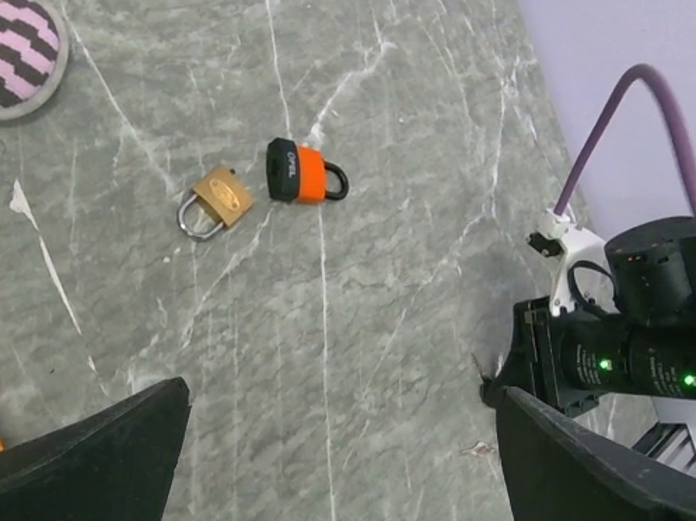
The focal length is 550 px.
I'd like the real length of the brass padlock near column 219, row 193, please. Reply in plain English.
The actual length of the brass padlock near column 219, row 193 is close to 5.4 cm.
